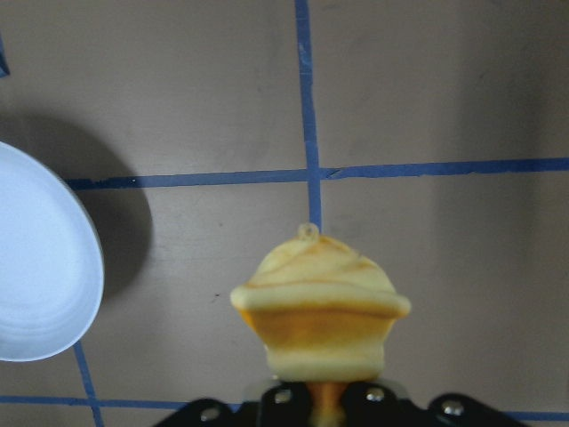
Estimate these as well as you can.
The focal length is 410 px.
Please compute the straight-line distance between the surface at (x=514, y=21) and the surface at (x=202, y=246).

294 mm

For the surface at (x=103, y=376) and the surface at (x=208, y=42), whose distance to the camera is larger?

The surface at (x=103, y=376)

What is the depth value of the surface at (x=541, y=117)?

298 mm

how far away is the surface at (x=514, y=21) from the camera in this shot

280 mm

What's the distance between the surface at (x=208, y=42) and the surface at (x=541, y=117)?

251 mm

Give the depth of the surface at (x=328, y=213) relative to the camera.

340 mm

